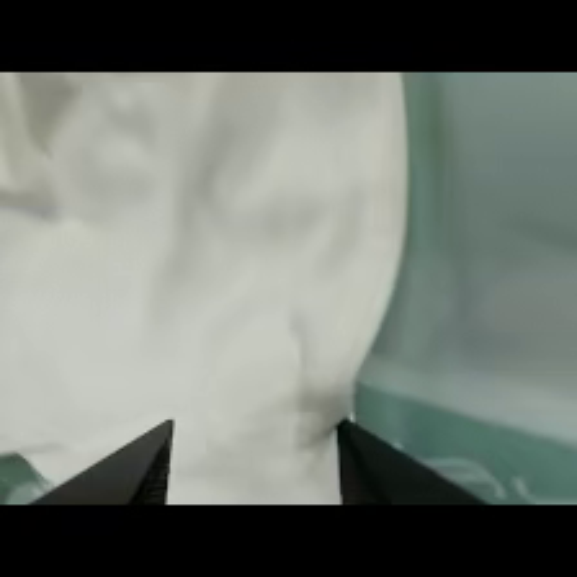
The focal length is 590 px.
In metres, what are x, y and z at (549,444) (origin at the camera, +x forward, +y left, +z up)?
(0.150, -0.076, -0.031)

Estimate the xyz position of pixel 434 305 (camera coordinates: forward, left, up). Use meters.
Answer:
(0.159, -0.049, 0.004)

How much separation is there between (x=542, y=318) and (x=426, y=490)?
1.91 inches

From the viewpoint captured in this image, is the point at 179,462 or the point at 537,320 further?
the point at 179,462

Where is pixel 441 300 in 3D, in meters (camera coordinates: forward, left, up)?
(0.156, -0.051, 0.006)

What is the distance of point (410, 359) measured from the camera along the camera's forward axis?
17.1 cm

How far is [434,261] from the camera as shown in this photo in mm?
154

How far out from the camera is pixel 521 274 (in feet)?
0.456

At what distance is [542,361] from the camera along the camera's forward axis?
0.142 metres

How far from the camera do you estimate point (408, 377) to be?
0.569ft

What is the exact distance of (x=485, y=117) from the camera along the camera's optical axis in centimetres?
13.2

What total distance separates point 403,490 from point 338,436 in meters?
0.050

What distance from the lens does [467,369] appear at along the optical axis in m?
0.158

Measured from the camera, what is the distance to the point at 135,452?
0.163 meters

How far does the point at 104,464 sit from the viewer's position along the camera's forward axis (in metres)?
0.153

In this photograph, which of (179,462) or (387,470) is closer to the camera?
(387,470)

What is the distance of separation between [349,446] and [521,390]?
52 millimetres

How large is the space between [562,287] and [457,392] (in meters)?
0.043
